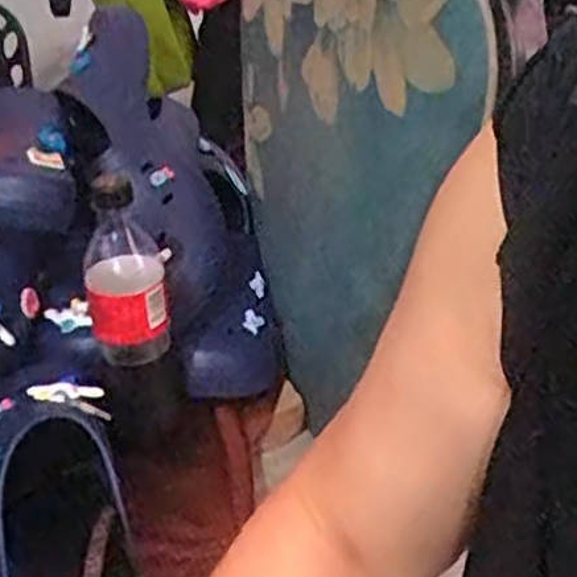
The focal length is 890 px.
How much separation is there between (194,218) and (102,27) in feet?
0.828

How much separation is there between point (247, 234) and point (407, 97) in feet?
1.057

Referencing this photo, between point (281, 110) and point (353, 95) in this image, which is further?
point (281, 110)

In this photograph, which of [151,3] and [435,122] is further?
[151,3]

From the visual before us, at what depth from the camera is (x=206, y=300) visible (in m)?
0.838

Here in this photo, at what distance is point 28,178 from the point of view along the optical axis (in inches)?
29.16

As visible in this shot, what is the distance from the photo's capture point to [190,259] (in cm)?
83.6

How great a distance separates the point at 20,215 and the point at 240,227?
0.226 m

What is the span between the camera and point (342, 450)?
1.363 ft

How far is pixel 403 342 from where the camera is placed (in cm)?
36.3

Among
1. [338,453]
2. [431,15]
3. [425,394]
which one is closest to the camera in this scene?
[425,394]

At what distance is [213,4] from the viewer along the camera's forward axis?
45.66 inches

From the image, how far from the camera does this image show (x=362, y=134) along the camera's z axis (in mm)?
668

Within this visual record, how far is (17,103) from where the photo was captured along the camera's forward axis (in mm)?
824

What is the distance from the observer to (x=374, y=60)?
0.634 meters

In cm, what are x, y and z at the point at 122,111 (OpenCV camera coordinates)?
(-16.9, -18.0, 89.2)

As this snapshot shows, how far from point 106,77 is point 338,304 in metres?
0.329

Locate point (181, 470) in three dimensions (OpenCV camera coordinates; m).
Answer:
(-0.088, 0.149, 0.739)

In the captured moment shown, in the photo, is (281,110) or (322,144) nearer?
(322,144)

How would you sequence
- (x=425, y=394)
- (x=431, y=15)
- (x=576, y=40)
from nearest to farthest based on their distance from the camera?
(x=576, y=40), (x=425, y=394), (x=431, y=15)

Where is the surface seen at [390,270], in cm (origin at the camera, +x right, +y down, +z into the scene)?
(7.7, -1.4, 67.7)

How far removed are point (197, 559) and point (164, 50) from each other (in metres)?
0.879

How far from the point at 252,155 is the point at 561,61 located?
62.9cm
